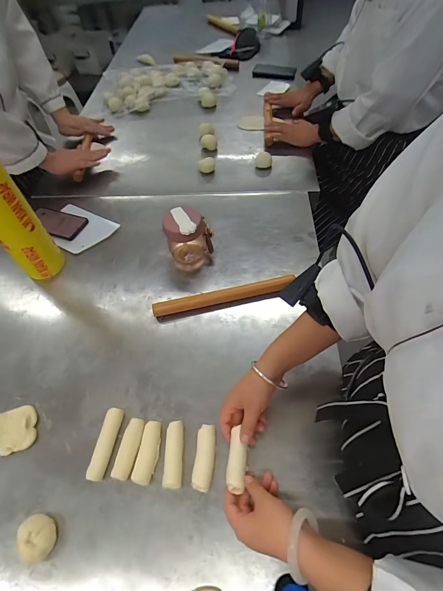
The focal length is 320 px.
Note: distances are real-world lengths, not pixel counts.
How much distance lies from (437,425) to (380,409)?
134 millimetres

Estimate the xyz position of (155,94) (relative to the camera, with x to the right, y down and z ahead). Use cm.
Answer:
(-22.3, -67.8, 107.8)

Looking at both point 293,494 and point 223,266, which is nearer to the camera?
point 293,494

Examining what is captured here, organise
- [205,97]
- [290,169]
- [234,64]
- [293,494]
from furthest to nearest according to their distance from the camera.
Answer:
1. [234,64]
2. [205,97]
3. [290,169]
4. [293,494]

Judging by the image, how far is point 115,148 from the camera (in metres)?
1.037

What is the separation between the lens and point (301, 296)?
46.0 cm

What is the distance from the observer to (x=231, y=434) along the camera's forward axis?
18.87 inches

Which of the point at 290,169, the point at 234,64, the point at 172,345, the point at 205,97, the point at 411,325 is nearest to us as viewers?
the point at 411,325

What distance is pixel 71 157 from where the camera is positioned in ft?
2.779

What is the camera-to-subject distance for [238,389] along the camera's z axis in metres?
0.459

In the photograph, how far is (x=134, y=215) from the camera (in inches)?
31.10

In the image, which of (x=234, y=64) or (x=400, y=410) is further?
(x=234, y=64)

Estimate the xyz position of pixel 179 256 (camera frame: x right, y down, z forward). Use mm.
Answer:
(-92, -85, 695)

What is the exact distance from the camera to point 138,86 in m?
1.095

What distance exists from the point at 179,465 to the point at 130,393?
142 mm

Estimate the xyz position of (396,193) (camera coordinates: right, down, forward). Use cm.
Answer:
(17.3, -10.1, 31.5)

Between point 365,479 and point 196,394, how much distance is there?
293 millimetres

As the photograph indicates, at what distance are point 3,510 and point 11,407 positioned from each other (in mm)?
151

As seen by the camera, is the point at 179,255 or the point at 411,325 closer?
the point at 411,325

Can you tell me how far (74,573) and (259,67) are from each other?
1.586 meters

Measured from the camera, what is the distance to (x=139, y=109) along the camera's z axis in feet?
3.541

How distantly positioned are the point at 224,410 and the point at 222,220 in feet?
1.510

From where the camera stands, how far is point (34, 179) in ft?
3.063
